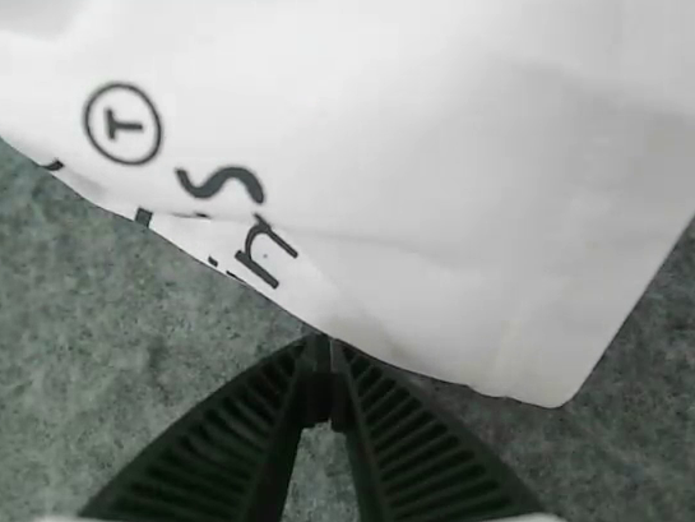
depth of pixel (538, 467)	5.2 inches
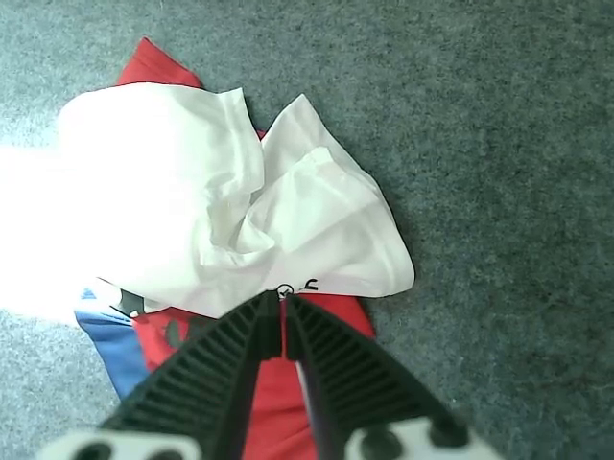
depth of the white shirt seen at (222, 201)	10.3 inches
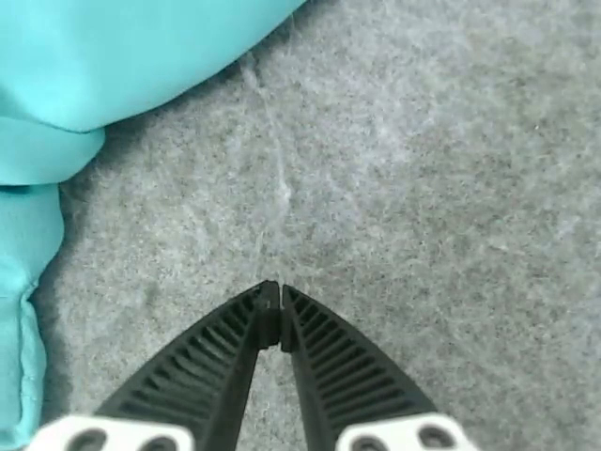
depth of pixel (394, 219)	5.5 inches
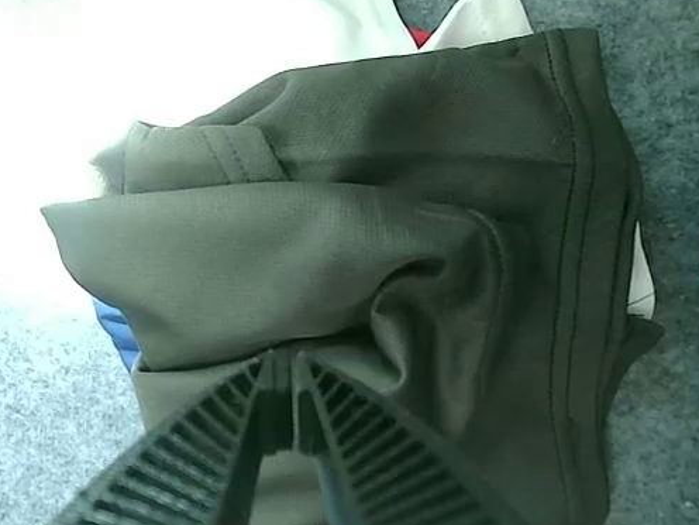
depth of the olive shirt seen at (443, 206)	8.0 inches
